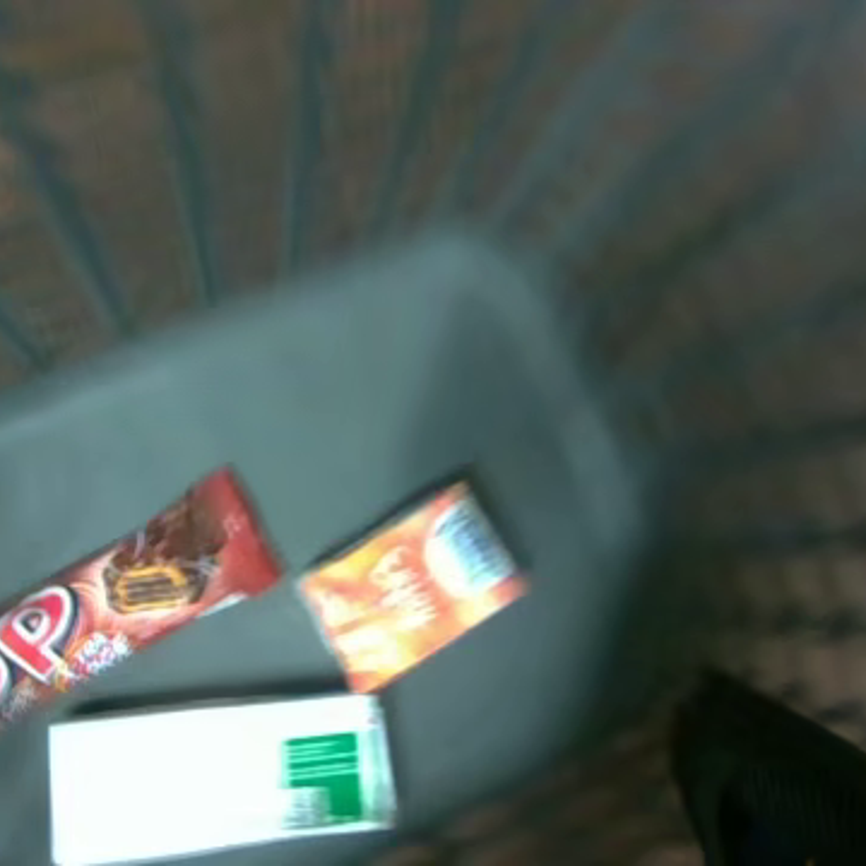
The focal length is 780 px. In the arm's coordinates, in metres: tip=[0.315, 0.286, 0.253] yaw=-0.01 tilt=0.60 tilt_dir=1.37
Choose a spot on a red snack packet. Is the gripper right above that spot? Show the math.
Red snack packet: at (193, 561)
Where the gripper would land: (251, 591)
Error right in the image ≈ -0.024 m
Error up in the image ≈ 0.013 m
Image right, in the arm's axes = (cos(yaw), sin(yaw)) = (cos(-0.01), sin(-0.01)) = (1.000, -0.010)
Image up, in the arm's axes = (-sin(yaw), cos(yaw)) = (0.010, 1.000)
Move = error right × image right + error up × image up = -0.024 × (1.000, -0.010) + 0.013 × (0.010, 1.000) = (-0.024, 0.013) m
Target = tip + move = (0.315, 0.286) + (-0.024, 0.013) = (0.291, 0.299) m
Length of the move = √((-0.024)² + 0.013²) = 0.027 m
Lined up (within 0.02 m)? 0.027 ≥ 0.02, so no
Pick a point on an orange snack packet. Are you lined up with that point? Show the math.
Orange snack packet: at (424, 578)
Where the gripper would land: (251, 591)
Error right in the image ≈ 0.066 m
Error up in the image ≈ 0.007 m
Image right, in the arm's axes = (cos(yaw), sin(yaw)) = (cos(-0.01), sin(-0.01)) = (1.000, -0.010)
Image up, in the arm's axes = (-sin(yaw), cos(yaw)) = (0.010, 1.000)
Move = error right × image right + error up × image up = 0.066 × (1.000, -0.010) + 0.007 × (0.010, 1.000) = (0.066, 0.006) m
Target = tip + move = (0.315, 0.286) + (0.066, 0.006) = (0.381, 0.292) m
Length of the move = √(0.066² + 0.006²) = 0.066 m
Lined up (within 0.02 m)? 0.066 ≥ 0.02, so no
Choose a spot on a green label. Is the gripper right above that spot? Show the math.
Green label: at (323, 773)
Where the gripper would land: (251, 591)
Error right in the image ≈ 0.029 m
Error up in the image ≈ -0.068 m
Image right, in the arm's axes = (cos(yaw), sin(yaw)) = (cos(-0.01), sin(-0.01)) = (1.000, -0.010)
Image up, in the arm's axes = (-sin(yaw), cos(yaw)) = (0.010, 1.000)
Move = error right × image right + error up × image up = 0.029 × (1.000, -0.010) + (-0.068) × (0.010, 1.000) = (0.028, -0.068) m
Target = tip + move = (0.315, 0.286) + (0.028, -0.068) = (0.343, 0.218) m
Length of the move = √(0.028² + (-0.068)²) = 0.074 m
Lined up (within 0.02 m)? 0.074 ≥ 0.02, so no
